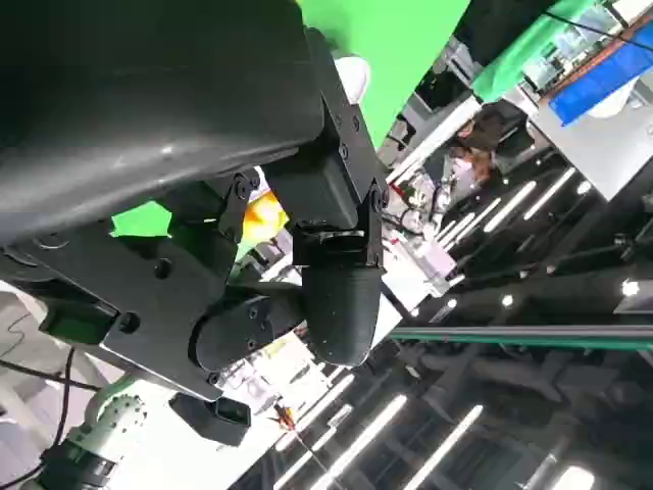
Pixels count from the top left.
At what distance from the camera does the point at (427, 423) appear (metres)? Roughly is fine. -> 4.2m.
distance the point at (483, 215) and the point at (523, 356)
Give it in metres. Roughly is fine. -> Around 2.4m, point to point.
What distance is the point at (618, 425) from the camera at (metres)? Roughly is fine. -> Approximately 2.7m.
